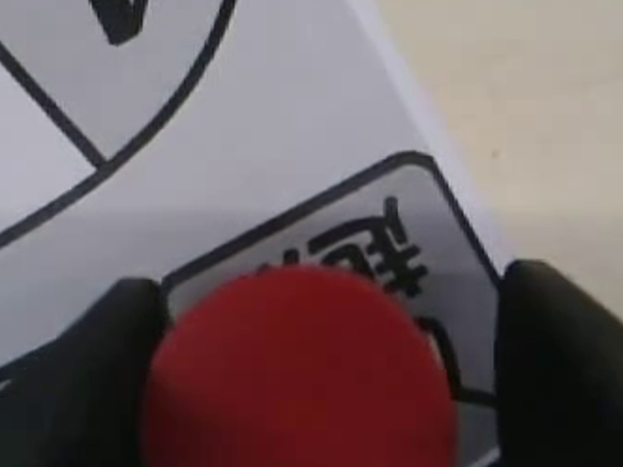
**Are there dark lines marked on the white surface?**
Yes, there are dark lines marked on the white surface.

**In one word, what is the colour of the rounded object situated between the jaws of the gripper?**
Red

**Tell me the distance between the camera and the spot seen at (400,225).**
~6.1 inches.

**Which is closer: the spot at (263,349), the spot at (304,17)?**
The spot at (263,349).

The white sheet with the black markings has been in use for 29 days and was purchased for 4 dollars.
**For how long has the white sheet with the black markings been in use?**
The white sheet has been in use for 29 days.

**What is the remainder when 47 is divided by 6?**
The remainder is 5.

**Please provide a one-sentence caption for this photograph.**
A rounded red object sits between two dark gripper jaws above a white surface marked with black lines and characters.

